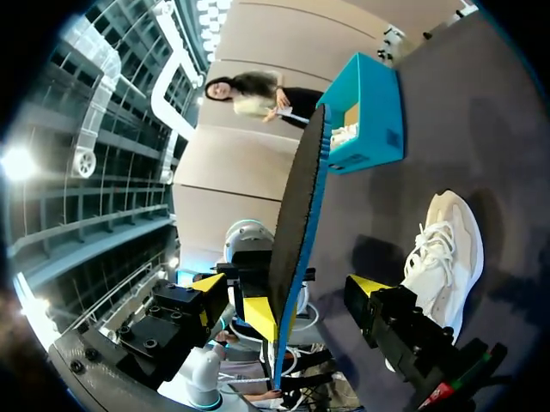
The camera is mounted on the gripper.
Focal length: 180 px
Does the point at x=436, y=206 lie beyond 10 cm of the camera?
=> Yes.
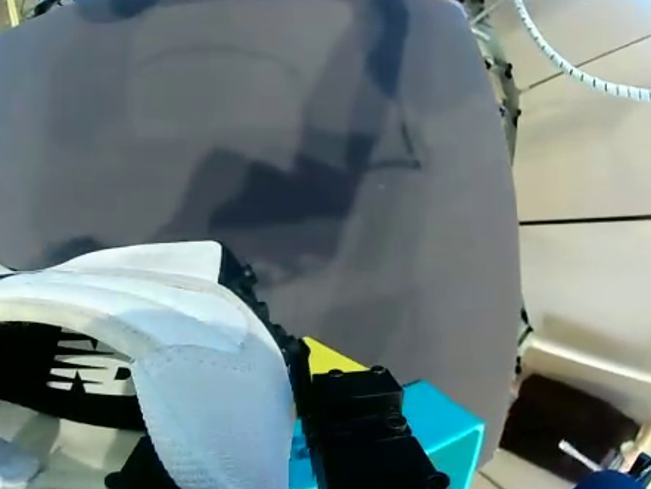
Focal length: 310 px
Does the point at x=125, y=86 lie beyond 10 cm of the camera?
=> Yes.
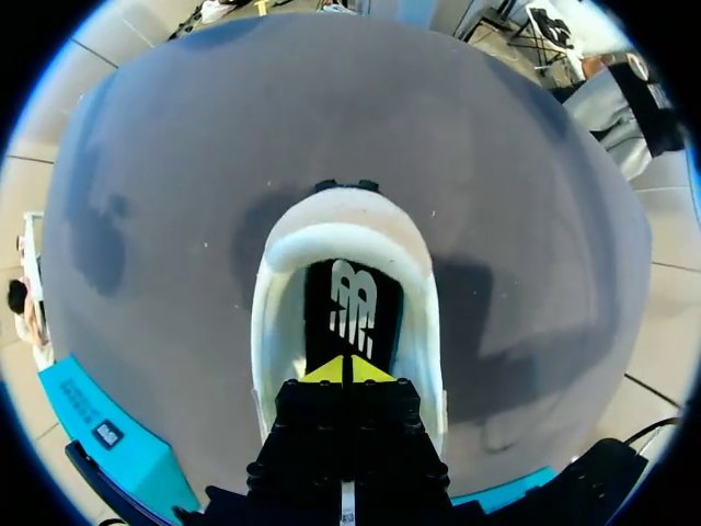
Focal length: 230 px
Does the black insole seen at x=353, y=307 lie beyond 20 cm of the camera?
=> No.
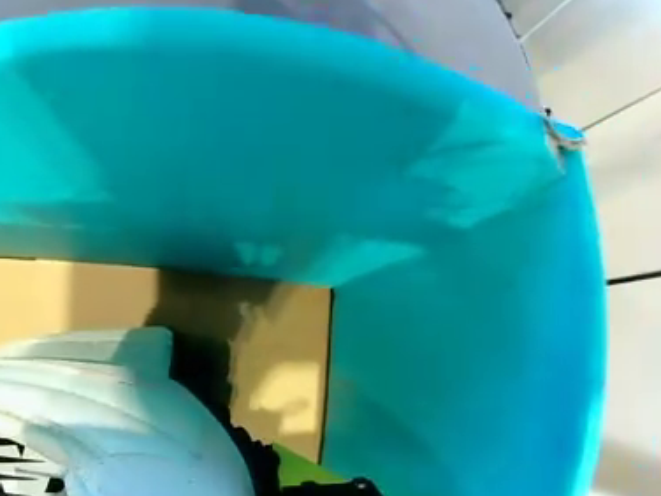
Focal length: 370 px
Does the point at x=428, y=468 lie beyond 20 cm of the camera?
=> No.
